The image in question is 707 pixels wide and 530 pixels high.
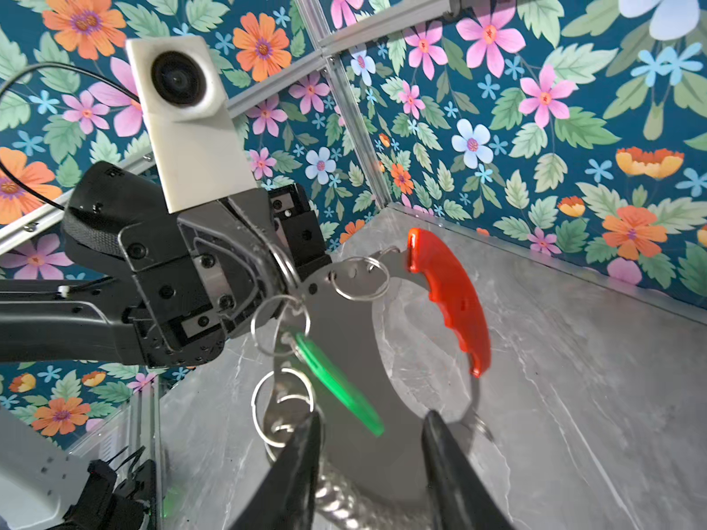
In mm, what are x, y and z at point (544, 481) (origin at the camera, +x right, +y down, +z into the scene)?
(207, 220, 319)

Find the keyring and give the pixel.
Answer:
(337, 330)

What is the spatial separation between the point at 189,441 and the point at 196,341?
0.52 meters

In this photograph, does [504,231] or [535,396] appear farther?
[504,231]

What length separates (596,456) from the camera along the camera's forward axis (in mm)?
313

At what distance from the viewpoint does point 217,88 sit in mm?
149

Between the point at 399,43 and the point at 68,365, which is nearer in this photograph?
the point at 399,43

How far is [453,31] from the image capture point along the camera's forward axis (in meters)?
0.43

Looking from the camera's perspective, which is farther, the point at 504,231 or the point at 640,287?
the point at 504,231

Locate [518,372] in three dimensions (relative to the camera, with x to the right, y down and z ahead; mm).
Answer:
(228, 139, 404)

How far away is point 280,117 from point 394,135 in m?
0.27

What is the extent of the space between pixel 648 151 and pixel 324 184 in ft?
2.12

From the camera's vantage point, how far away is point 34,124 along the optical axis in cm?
51.1

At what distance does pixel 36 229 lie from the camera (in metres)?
0.53

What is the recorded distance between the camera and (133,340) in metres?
0.23

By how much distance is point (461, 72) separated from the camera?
0.46 metres

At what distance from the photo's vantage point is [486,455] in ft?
1.17

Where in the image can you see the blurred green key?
[337, 385]

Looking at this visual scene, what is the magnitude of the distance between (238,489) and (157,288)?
44.1cm
